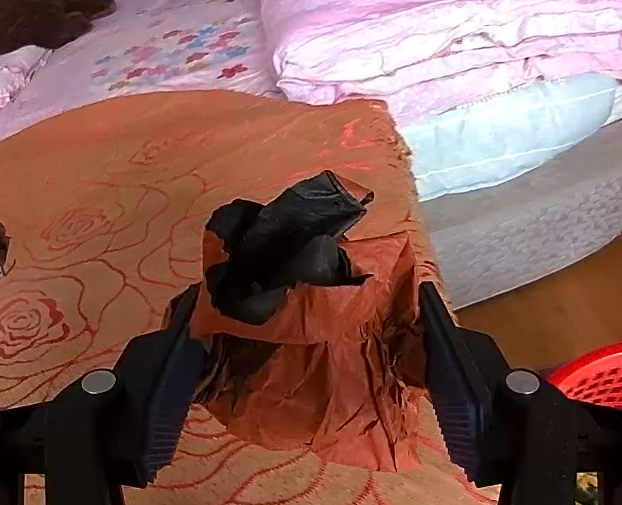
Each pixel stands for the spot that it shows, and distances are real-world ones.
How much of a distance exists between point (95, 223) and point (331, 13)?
0.535 metres

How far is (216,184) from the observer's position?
34.2 cm

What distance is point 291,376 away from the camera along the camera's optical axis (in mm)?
105

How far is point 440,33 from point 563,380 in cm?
59.5

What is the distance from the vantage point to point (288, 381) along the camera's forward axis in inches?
4.14

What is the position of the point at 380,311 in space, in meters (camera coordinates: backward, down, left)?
(-0.105, 0.014, -0.016)

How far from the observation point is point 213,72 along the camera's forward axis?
0.838 meters

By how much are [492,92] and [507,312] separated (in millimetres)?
458

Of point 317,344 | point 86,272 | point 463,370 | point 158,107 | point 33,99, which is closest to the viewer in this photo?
point 463,370

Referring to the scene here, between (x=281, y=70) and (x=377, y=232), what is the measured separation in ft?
1.538

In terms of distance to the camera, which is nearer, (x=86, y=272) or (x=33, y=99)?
(x=86, y=272)

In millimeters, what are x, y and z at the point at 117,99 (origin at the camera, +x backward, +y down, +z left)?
(-519, -186, 247)

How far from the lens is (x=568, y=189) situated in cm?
76.0

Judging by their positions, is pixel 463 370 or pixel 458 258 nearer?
pixel 463 370

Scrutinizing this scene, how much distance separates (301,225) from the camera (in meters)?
0.107

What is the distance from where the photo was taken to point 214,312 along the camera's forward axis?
102 millimetres

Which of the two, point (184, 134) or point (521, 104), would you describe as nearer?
point (184, 134)

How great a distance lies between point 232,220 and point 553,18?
0.808 metres

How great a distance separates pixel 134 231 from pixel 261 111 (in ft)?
0.600

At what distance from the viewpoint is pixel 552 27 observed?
0.660m

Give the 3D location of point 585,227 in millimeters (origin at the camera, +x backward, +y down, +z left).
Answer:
(-829, -33, -568)

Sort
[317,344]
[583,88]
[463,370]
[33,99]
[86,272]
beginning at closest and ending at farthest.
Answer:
[463,370] → [317,344] → [86,272] → [583,88] → [33,99]

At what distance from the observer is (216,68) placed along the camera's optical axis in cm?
84.9
